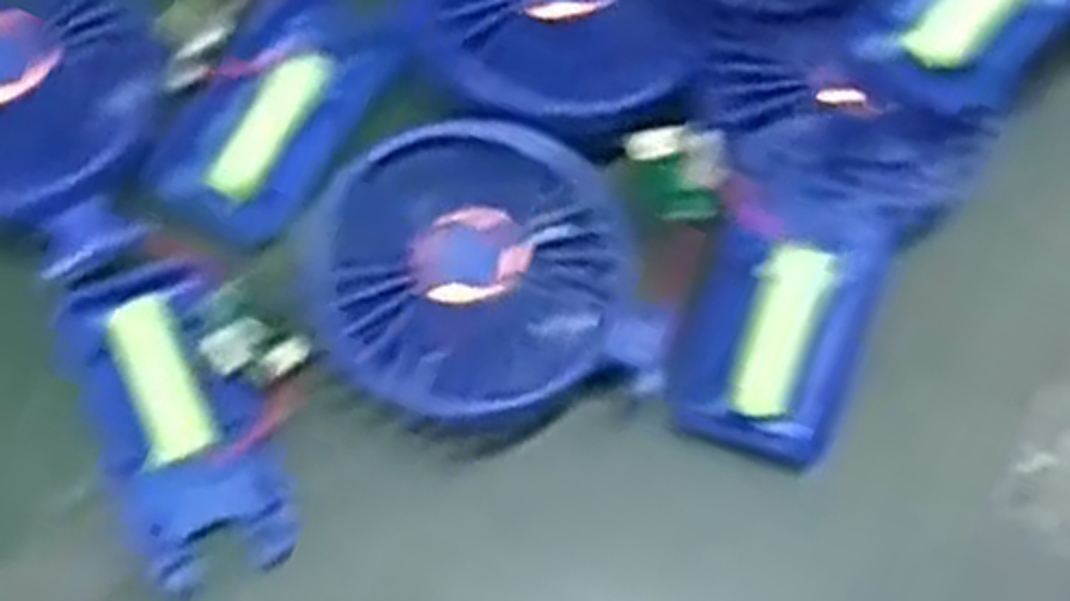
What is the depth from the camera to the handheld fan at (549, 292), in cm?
47.1
